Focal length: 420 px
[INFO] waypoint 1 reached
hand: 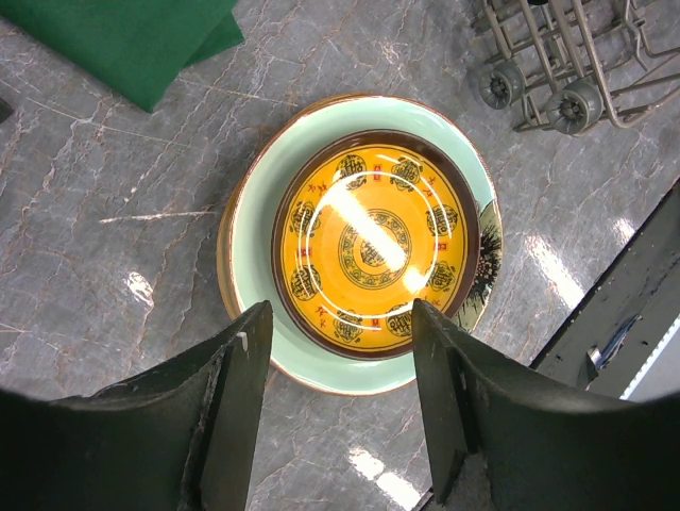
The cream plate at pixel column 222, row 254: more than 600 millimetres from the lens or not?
No.
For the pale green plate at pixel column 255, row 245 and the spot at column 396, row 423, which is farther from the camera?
The spot at column 396, row 423.
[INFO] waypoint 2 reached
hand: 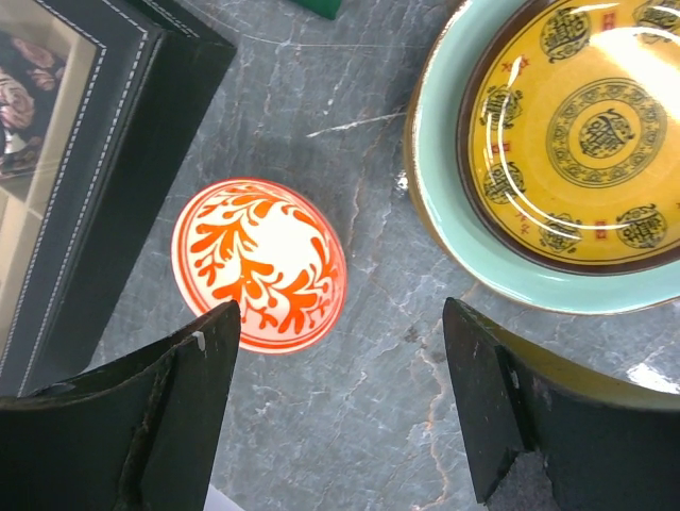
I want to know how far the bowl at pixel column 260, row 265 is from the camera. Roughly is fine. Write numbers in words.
Three hundred one millimetres.
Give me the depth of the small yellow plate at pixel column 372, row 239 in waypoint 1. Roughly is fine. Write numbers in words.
Two hundred eighty-three millimetres.
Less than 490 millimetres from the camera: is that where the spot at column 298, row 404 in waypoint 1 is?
Yes.
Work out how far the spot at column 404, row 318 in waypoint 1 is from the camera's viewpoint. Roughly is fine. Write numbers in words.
Two hundred ninety-eight millimetres.
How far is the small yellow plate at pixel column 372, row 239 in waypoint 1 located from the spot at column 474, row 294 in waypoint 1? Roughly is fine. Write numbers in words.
Ninety-two millimetres.
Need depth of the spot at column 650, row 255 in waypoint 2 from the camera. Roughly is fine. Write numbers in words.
Two hundred twenty millimetres.
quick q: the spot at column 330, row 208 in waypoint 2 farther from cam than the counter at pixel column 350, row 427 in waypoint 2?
No.
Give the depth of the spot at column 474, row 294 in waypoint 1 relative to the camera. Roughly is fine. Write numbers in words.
Three hundred twelve millimetres.
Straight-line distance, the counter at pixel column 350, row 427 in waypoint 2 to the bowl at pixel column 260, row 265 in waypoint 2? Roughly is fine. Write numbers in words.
One hundred sixty-three millimetres.
